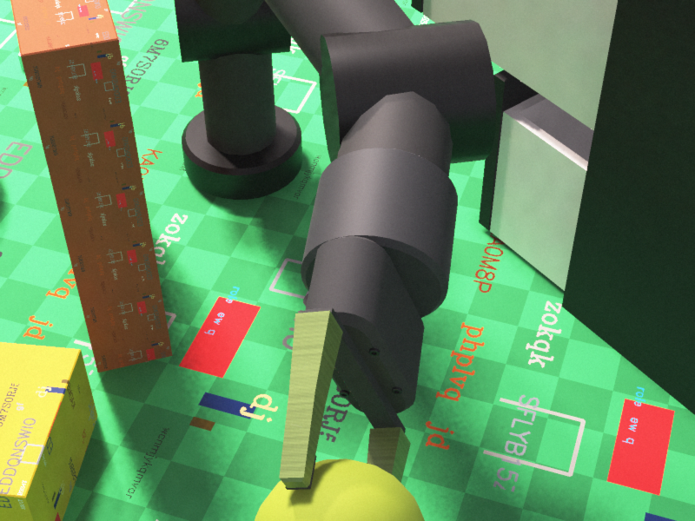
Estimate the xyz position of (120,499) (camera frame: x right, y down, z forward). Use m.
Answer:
(-0.153, 0.161, 0.783)

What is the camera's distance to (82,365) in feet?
2.578

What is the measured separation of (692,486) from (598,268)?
167 millimetres

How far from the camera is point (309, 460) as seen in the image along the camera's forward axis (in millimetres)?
472

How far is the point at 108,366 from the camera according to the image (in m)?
0.859

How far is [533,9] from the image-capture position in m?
0.795

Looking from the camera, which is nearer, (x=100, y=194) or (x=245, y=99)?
(x=100, y=194)

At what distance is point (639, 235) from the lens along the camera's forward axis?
794 mm

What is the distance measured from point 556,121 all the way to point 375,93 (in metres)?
0.332

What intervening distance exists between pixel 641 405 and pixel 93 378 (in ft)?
1.314

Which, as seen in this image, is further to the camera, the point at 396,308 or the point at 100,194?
the point at 100,194

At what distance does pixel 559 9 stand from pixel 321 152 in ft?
1.058

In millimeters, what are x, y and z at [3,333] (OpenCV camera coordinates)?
(-263, 56, 890)

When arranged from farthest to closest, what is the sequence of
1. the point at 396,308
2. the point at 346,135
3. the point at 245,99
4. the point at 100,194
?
1. the point at 245,99
2. the point at 100,194
3. the point at 346,135
4. the point at 396,308

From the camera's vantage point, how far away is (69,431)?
0.771 metres

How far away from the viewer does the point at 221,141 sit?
97.9 centimetres

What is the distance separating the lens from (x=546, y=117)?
2.955ft

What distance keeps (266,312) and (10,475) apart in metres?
0.259

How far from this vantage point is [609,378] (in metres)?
0.856

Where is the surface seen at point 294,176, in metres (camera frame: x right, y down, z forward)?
(-0.046, -0.073, 1.009)

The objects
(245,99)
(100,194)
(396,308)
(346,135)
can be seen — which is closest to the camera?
(396,308)

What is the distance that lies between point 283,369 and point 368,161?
12.42 inches

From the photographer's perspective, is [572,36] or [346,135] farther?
[572,36]
